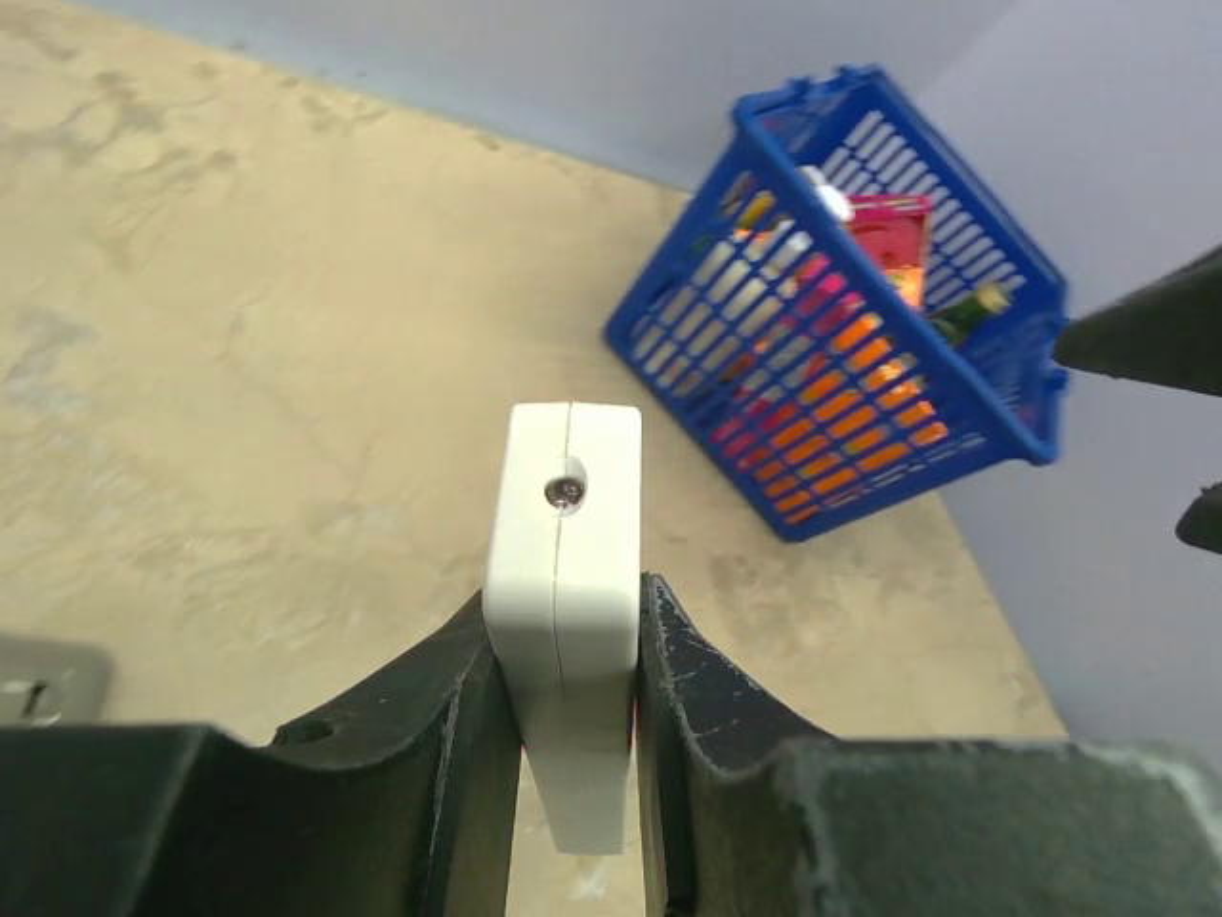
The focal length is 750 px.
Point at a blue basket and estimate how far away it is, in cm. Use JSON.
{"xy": [833, 421], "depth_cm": 50.2}
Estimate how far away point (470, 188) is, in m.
0.58
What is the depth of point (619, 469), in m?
0.10
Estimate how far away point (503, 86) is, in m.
0.65
